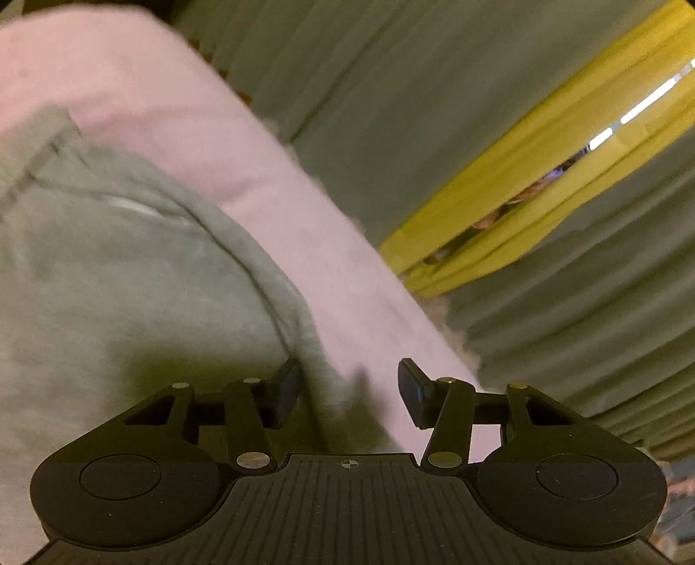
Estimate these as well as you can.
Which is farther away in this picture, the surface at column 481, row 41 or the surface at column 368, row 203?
surface at column 368, row 203

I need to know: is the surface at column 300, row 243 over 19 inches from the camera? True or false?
false

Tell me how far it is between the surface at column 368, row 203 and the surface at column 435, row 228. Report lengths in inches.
10.0

